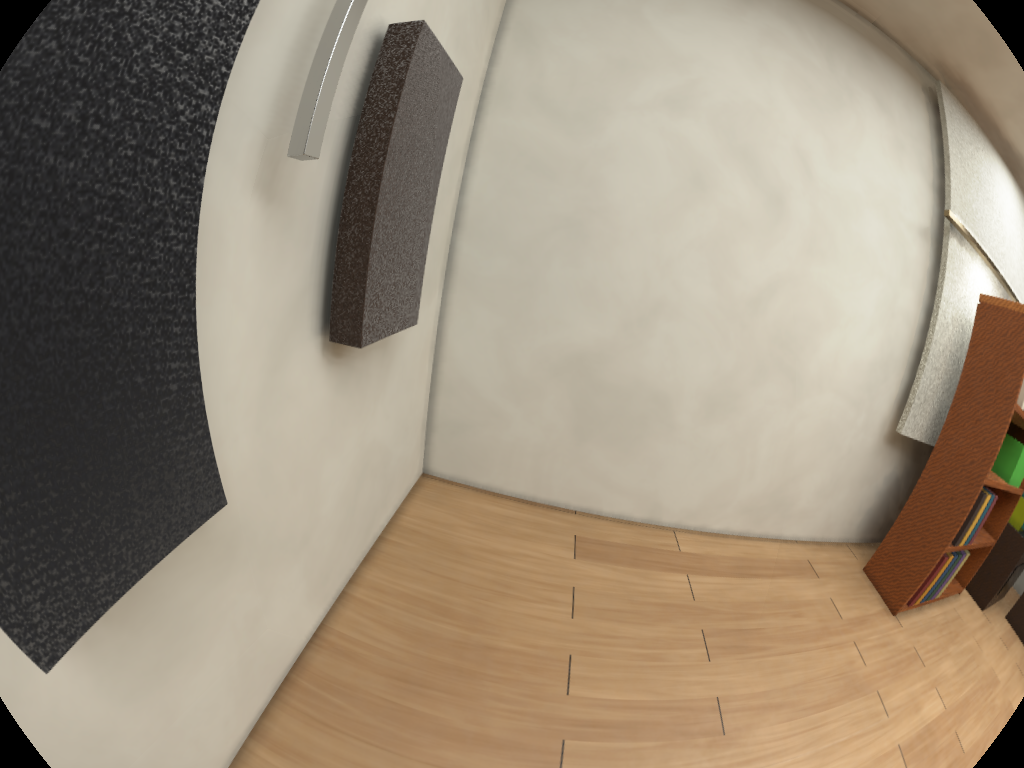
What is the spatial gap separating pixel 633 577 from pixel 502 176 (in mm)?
1423

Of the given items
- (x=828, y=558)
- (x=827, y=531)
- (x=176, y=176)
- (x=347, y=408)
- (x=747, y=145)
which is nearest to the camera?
(x=176, y=176)

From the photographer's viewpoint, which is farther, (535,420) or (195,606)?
(535,420)

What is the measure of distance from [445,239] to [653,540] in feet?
4.449

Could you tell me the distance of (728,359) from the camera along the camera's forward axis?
1.120 m

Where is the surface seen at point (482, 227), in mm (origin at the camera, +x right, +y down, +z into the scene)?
(-97, -517, 1117)

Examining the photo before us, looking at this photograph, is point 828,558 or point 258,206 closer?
point 258,206

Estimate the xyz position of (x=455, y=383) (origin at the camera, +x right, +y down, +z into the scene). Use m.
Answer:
(-0.206, -0.002, 1.307)

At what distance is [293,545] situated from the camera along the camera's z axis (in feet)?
1.929

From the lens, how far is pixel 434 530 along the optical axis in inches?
45.62

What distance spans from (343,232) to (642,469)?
124.7cm

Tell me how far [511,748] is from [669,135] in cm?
174.6

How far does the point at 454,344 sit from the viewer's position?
126.0 centimetres

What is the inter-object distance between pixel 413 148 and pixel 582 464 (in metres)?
1.165

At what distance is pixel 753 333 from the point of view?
3.526ft

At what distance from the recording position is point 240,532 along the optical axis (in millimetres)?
431

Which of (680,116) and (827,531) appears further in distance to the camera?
(827,531)

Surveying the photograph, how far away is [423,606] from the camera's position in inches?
33.71

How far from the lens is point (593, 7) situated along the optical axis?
77.2cm

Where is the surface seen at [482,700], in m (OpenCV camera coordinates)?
(-0.069, 0.742, 0.618)

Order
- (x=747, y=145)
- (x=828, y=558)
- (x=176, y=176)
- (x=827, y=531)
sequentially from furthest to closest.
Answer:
(x=827, y=531), (x=828, y=558), (x=747, y=145), (x=176, y=176)

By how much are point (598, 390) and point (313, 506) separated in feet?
3.123

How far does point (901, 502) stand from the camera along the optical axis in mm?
1133
